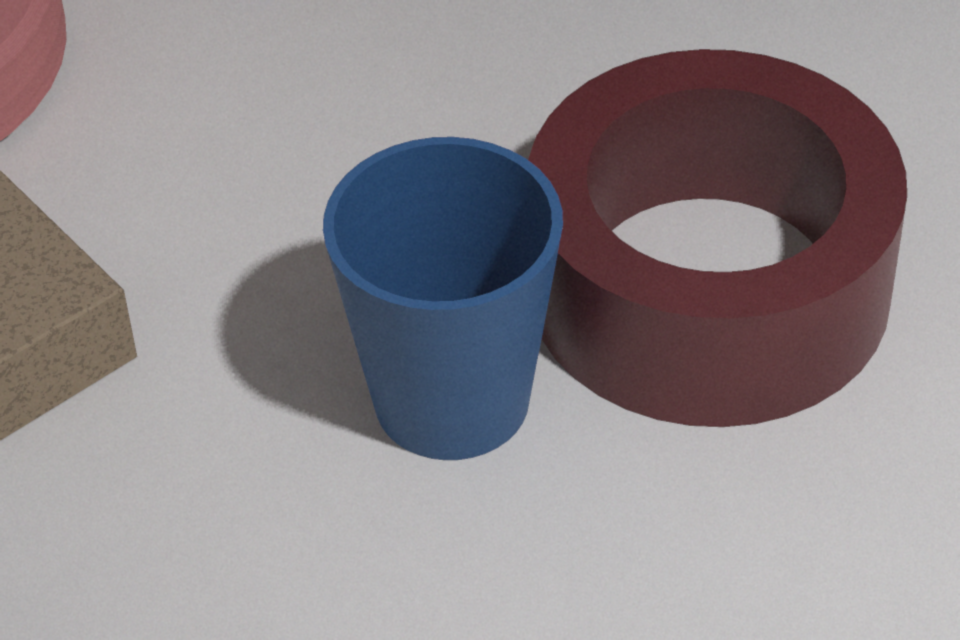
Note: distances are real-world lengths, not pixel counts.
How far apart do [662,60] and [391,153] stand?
109 millimetres

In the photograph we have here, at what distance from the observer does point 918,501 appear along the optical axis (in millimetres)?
688

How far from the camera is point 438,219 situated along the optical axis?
0.698m

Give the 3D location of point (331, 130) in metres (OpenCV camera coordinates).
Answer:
(-0.049, -0.062, 0.795)

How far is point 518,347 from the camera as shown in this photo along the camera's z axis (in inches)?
26.30

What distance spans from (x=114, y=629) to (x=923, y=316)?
0.260 m

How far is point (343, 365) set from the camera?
0.728m

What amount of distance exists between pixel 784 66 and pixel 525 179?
0.363 ft

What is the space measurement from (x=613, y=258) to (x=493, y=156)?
46 mm

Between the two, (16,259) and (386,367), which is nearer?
(386,367)

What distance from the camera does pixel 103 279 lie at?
2.330ft

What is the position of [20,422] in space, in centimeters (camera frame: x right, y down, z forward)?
(-13.5, 3.0, 71.2)

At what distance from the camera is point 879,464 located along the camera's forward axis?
2.288 feet

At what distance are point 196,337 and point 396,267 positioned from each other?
0.074 meters

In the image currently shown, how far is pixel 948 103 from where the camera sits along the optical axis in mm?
797

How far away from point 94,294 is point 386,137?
0.130m

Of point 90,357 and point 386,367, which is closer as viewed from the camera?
point 386,367

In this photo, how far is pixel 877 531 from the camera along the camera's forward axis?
0.682 meters

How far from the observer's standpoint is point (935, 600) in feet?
2.184

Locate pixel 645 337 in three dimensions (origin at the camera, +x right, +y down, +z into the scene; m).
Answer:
(0.047, 0.005, 0.686)

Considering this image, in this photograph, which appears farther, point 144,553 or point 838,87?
point 838,87
